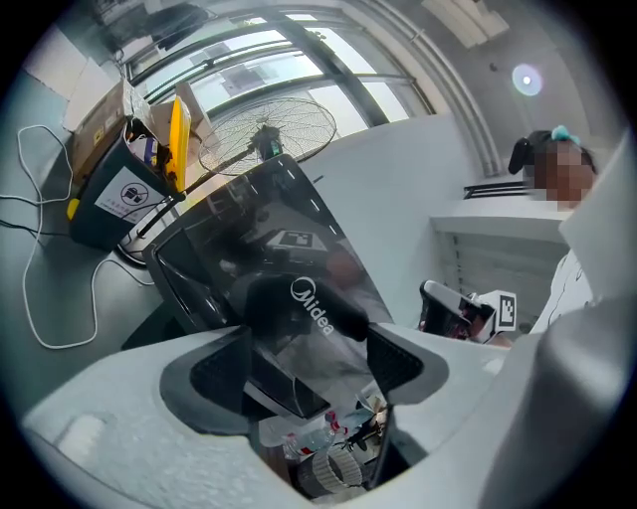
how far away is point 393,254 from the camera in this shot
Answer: Approximately 1.47 m.
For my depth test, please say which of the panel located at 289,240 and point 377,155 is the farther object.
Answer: Point 377,155.
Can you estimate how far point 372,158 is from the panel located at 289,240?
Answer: Approximately 1.59 m.
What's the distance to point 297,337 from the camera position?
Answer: Approximately 0.07 m.
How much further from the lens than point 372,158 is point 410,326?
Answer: Approximately 0.46 m.
